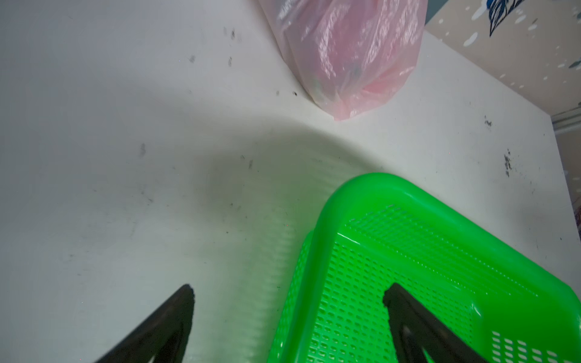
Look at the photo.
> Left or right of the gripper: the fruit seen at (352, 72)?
Right
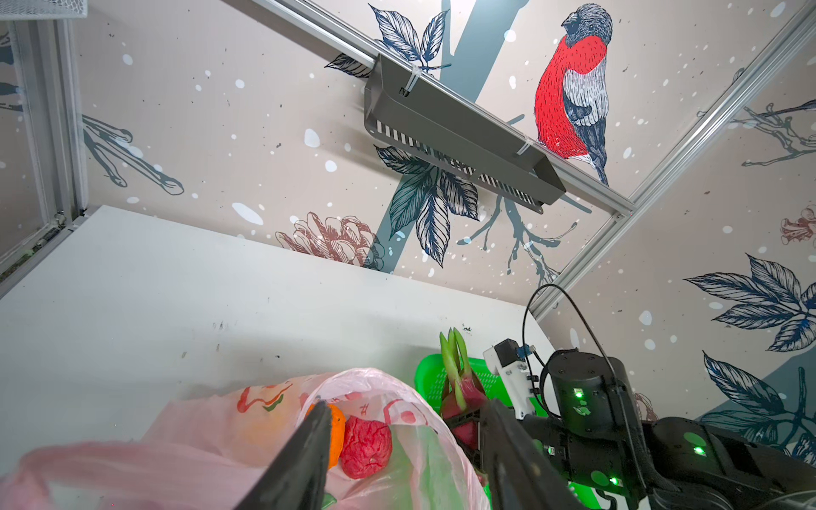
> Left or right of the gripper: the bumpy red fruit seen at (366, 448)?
Left
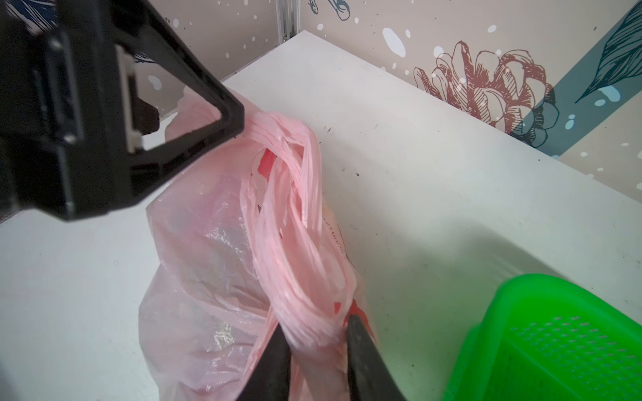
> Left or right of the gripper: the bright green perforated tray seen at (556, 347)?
Right
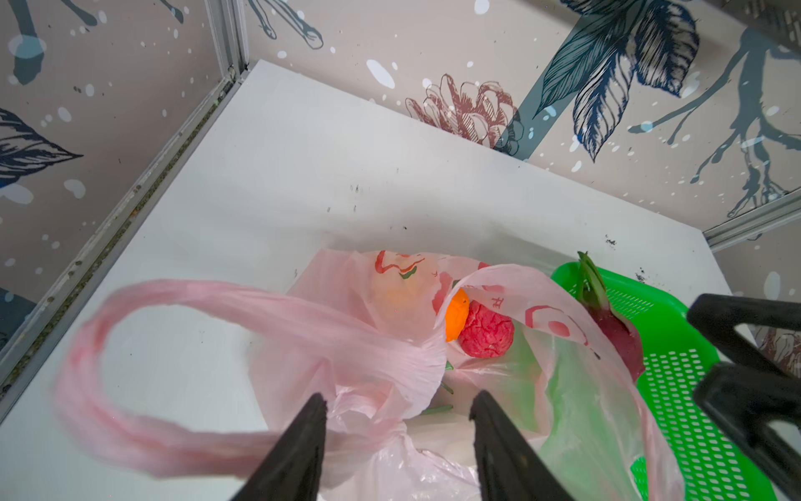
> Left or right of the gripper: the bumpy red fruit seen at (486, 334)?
Right
